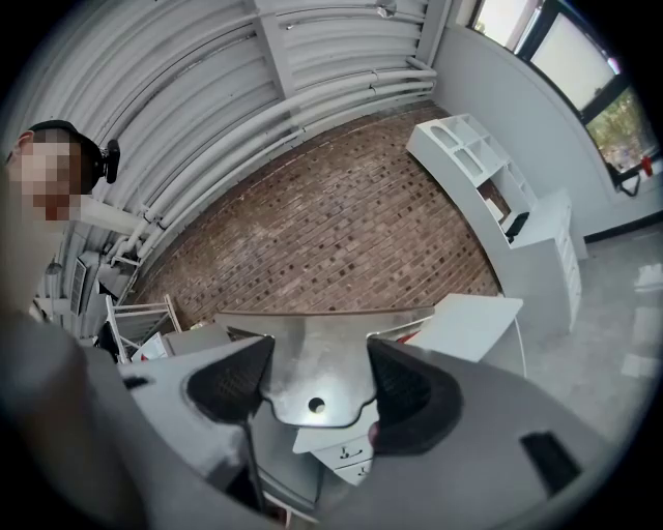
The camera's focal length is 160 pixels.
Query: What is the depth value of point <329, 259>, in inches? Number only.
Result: 44.0
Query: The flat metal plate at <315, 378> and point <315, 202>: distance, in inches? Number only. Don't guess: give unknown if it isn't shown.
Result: 48.6
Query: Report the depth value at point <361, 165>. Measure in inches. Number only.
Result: 47.0
